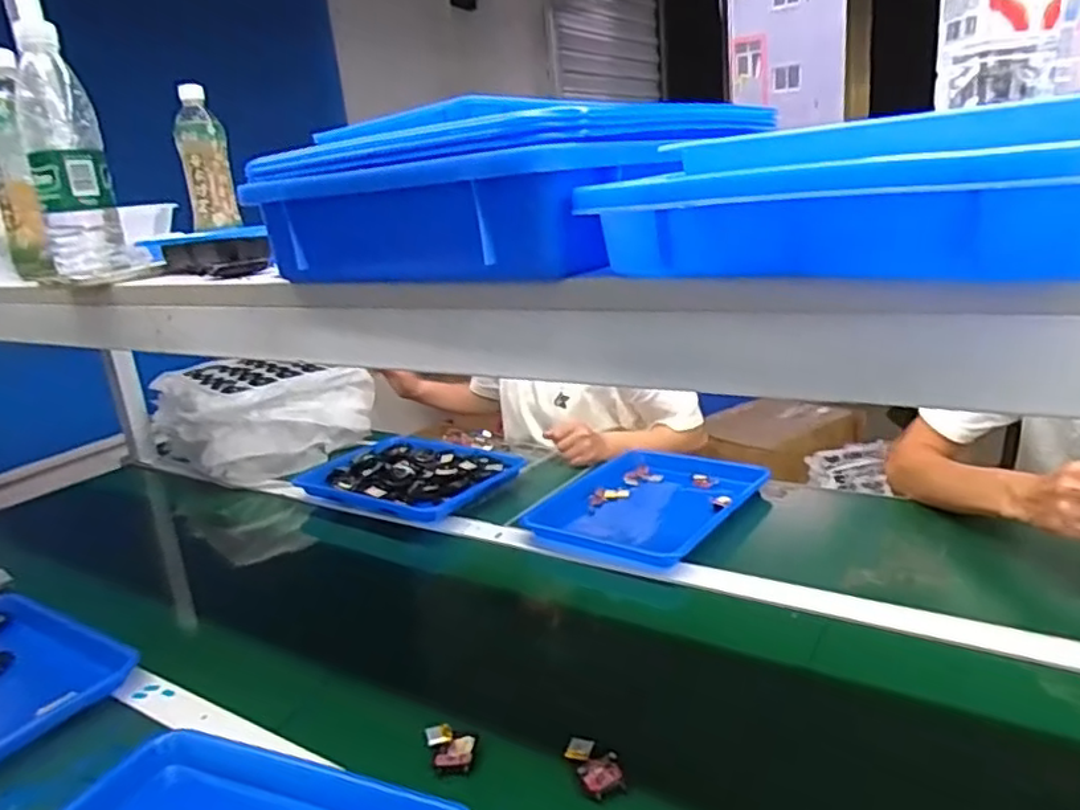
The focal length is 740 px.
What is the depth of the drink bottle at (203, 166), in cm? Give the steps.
Opposite edges: (188, 82), (217, 229)
Actual span ≈ 20.5 cm
Span in the image = √((217 − 188)² + (229 − 82)²) = 150 px
Distance from the camera = focal length × actual span / span in the image = 740 × 20.5 / 150 = 101.1 cm
